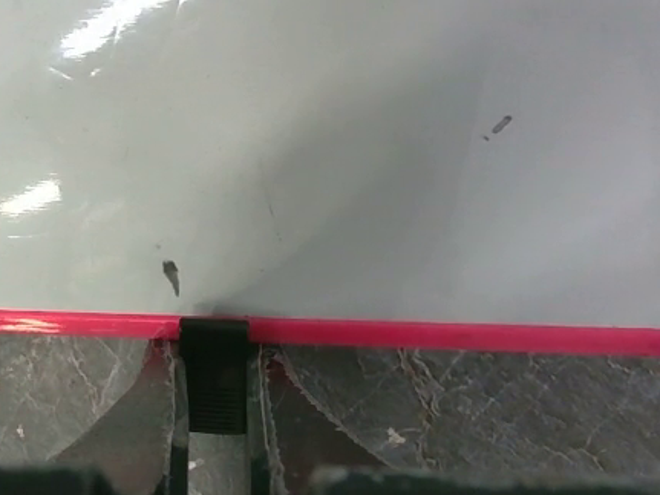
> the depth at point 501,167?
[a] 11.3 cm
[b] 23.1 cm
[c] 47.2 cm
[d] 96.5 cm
[a]
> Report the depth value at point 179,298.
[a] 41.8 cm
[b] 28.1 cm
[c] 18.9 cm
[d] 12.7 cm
[d]
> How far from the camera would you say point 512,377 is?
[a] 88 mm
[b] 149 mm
[b]
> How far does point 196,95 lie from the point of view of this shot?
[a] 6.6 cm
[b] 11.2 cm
[b]
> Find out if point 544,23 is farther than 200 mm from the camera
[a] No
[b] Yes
[a]
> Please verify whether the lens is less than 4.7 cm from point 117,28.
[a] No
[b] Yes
[a]
